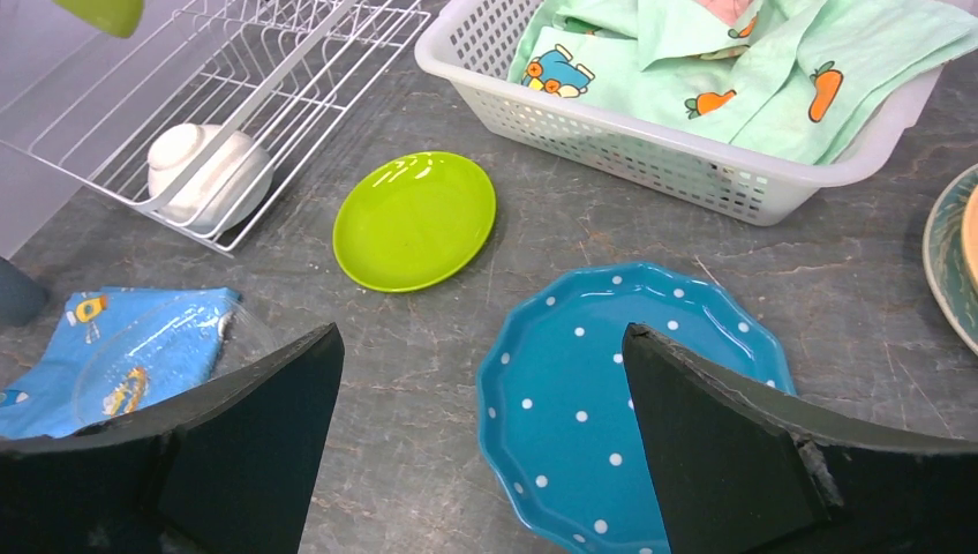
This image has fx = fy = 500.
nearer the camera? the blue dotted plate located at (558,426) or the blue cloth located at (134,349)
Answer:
The blue dotted plate.
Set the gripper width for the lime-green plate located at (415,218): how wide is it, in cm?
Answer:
15.0 centimeters.
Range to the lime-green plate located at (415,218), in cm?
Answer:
45.2 centimeters.
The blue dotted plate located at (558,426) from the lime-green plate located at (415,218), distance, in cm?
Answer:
22.6 centimeters.
